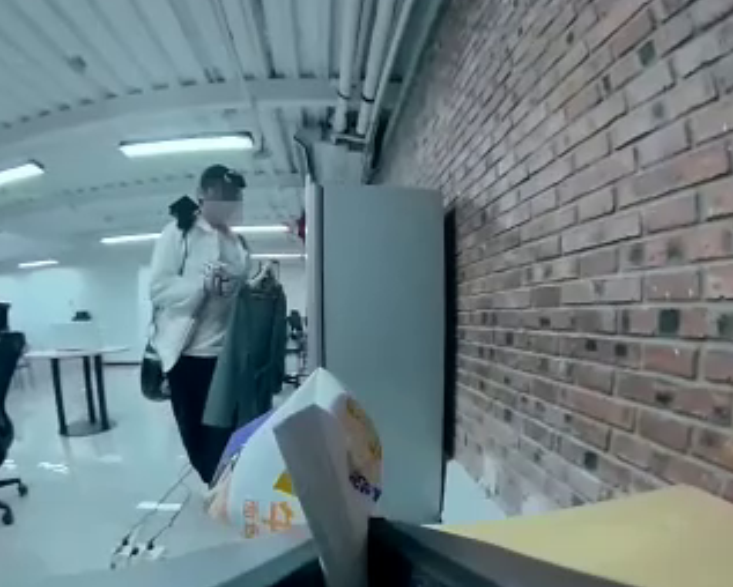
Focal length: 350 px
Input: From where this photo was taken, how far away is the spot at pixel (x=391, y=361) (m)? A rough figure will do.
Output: 1.36 metres.
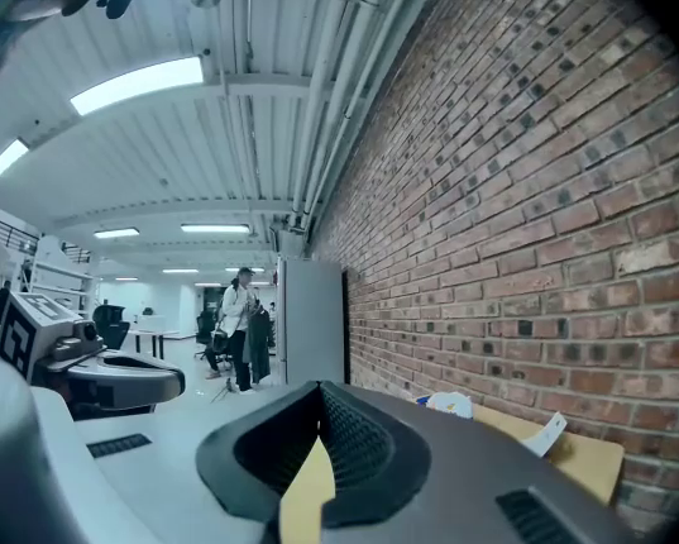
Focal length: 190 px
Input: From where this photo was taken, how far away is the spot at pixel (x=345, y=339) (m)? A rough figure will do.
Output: 1.67 metres.
